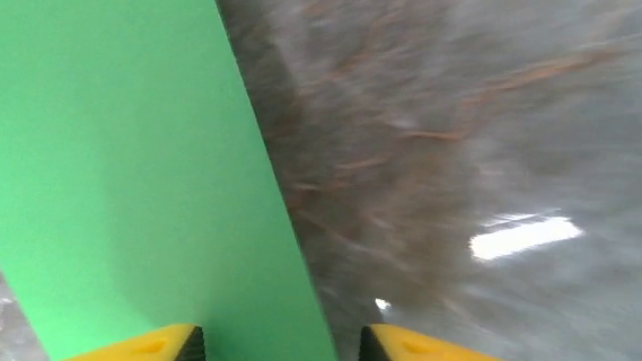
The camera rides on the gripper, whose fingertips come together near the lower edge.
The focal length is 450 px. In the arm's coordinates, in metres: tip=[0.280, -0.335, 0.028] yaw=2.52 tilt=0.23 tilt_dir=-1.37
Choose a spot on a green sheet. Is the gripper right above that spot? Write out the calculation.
Green sheet: at (89, 124)
Going straight down, the gripper lands at: (285, 328)
Offset right in the image ≈ -0.044 m
Offset up in the image ≈ 0.044 m
Image right, in the arm's axes = (cos(yaw), sin(yaw)) = (cos(2.52), sin(2.52)) = (-0.813, 0.582)
Image up, in the arm's axes = (-sin(yaw), cos(yaw)) = (-0.582, -0.813)
Move = offset right × image right + offset up × image up = -0.044 × (-0.813, 0.582) + 0.044 × (-0.582, -0.813) = (0.010, -0.061) m
Target = tip + move = (0.280, -0.335) + (0.010, -0.061) = (0.290, -0.396) m
Length of the move = √(0.010² + (-0.061)²) = 0.062 m
Lined up (within 0.02 m)? 0.062 ≥ 0.02, so no
